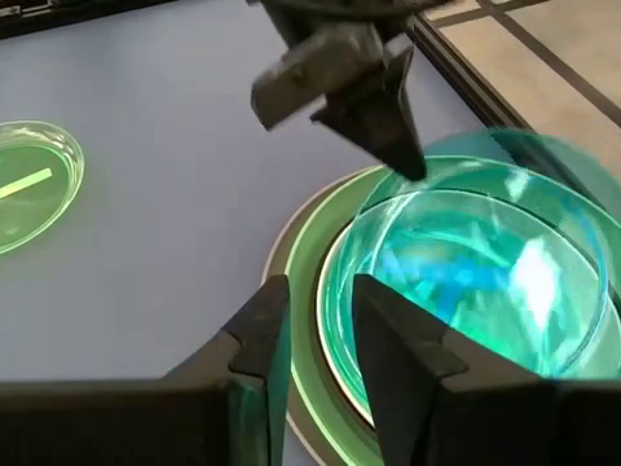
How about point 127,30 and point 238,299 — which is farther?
point 127,30

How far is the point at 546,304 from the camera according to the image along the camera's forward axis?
11.18 inches

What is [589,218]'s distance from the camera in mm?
308

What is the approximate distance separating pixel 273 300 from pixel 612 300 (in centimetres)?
28.0

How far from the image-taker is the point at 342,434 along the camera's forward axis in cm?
23.9

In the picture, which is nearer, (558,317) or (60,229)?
(558,317)

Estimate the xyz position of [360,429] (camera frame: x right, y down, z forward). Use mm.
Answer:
(28, 112, 243)

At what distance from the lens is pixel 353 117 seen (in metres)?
0.245

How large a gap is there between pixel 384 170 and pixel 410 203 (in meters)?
0.045

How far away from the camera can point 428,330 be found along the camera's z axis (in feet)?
0.250

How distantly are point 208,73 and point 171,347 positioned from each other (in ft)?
1.040

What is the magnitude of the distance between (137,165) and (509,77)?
1.817 metres

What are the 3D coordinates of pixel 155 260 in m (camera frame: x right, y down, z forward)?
(-0.126, 0.023, 0.333)

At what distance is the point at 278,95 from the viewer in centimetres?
18.4

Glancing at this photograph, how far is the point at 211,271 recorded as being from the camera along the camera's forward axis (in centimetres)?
32.9

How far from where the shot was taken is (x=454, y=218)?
0.312m

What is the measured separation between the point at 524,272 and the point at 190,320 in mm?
237

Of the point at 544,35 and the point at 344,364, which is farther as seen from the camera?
the point at 544,35

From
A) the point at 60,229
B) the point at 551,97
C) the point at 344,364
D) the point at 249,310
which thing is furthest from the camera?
the point at 551,97

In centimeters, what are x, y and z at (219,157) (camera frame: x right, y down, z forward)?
(-8.8, -7.2, 39.8)

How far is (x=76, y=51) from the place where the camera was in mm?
492

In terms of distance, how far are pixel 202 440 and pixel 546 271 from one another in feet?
1.015

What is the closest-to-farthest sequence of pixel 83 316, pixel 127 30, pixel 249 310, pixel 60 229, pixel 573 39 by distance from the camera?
1. pixel 249 310
2. pixel 83 316
3. pixel 60 229
4. pixel 127 30
5. pixel 573 39
